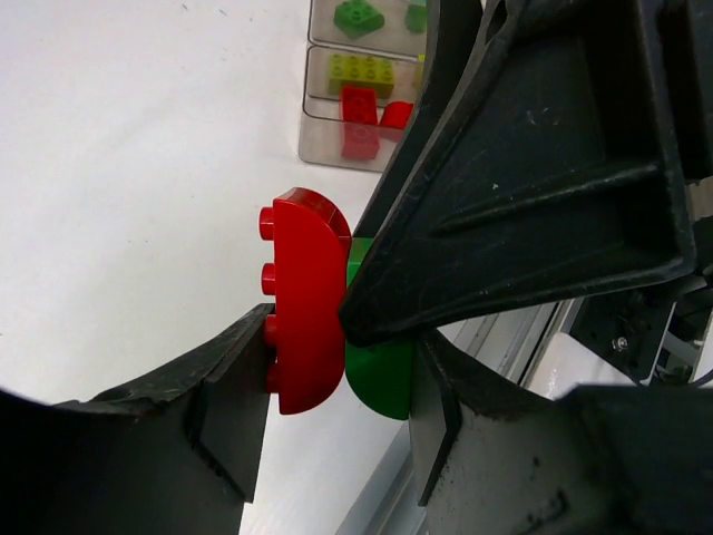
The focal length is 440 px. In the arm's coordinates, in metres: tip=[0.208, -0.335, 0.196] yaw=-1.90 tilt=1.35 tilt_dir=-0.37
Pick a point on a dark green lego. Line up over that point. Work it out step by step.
Dark green lego: pixel (414, 19)
Where the gripper would land: (338, 320)
Offset right in the picture ≈ 0.093 m
Offset up in the picture ≈ 0.403 m
Picture right, in the arm's axes = (cos(yaw), sin(yaw)) = (cos(-1.90), sin(-1.90)) = (-0.323, -0.946)
Picture up, in the arm's axes = (-sin(yaw), cos(yaw)) = (0.946, -0.323)
Move = offset right × picture right + offset up × picture up = 0.093 × (-0.323, -0.946) + 0.403 × (0.946, -0.323) = (0.351, -0.218) m
Target = tip + move = (0.208, -0.335) + (0.351, -0.218) = (0.559, -0.553) m
Length of the move = √(0.351² + (-0.218)²) = 0.413 m
Lined up before the move (within 0.02 m)? 0.413 ≥ 0.02, so no
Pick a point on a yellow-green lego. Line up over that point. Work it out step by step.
Yellow-green lego: pixel (350, 69)
Where the gripper would land: (338, 320)
Offset right in the picture ≈ 0.024 m
Offset up in the picture ≈ 0.299 m
Picture right, in the arm's axes = (cos(yaw), sin(yaw)) = (cos(-1.90), sin(-1.90)) = (-0.323, -0.946)
Picture up, in the arm's axes = (-sin(yaw), cos(yaw)) = (0.946, -0.323)
Move = offset right × picture right + offset up × picture up = 0.024 × (-0.323, -0.946) + 0.299 × (0.946, -0.323) = (0.275, -0.119) m
Target = tip + move = (0.208, -0.335) + (0.275, -0.119) = (0.483, -0.454) m
Length of the move = √(0.275² + (-0.119)²) = 0.300 m
Lined up before the move (within 0.02 m)? 0.300 ≥ 0.02, so no
